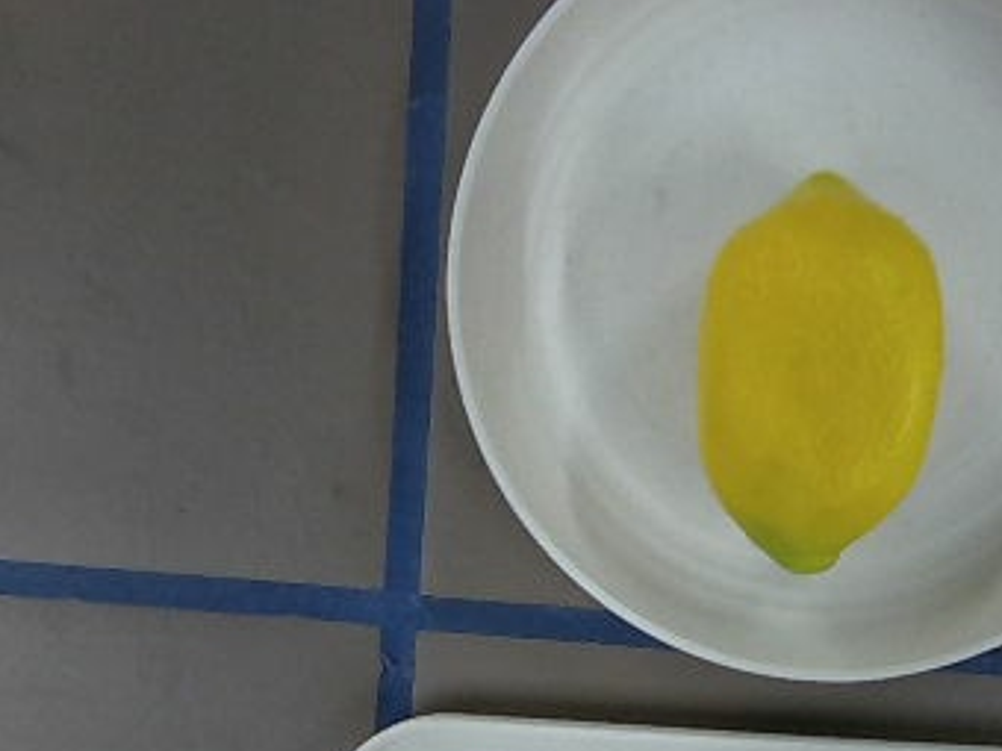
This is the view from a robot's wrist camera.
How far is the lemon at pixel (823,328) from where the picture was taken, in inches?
12.0 inches
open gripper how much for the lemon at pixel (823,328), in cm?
5.5 centimeters
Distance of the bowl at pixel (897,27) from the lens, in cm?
34.7 centimeters
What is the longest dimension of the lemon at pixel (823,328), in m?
0.094 meters
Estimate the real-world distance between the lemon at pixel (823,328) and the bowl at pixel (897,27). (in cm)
9.6 centimeters
